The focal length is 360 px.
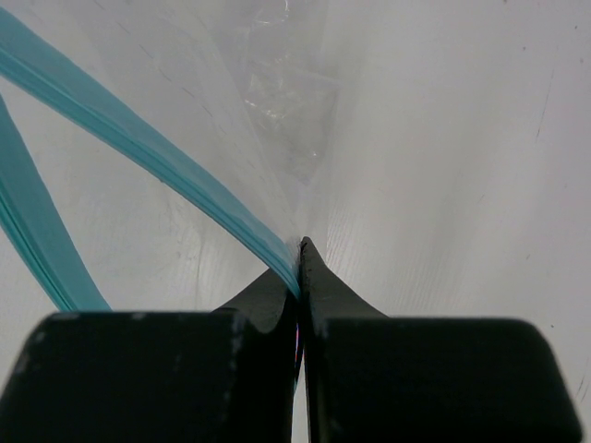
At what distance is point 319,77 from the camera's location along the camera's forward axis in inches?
13.47

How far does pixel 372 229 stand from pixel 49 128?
0.315 m

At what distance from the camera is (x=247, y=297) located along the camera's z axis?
9.4 centimetres

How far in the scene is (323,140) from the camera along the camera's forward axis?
0.347 metres

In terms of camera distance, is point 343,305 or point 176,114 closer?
point 343,305

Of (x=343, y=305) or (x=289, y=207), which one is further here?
(x=289, y=207)

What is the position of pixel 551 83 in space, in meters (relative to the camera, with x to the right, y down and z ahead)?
(0.298, -0.143, 0.385)

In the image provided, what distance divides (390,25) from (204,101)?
0.669ft

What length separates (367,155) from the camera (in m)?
0.355

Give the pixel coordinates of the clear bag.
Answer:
(277, 101)

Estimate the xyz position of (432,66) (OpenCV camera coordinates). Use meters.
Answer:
(0.150, -0.151, 0.363)

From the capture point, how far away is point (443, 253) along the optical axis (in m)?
0.370

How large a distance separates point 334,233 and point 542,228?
0.813ft

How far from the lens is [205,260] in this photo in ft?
1.098

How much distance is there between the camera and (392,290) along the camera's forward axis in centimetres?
36.2

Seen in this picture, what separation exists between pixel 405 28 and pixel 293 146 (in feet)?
0.563

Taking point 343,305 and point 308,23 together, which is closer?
point 343,305

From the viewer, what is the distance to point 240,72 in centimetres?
33.5
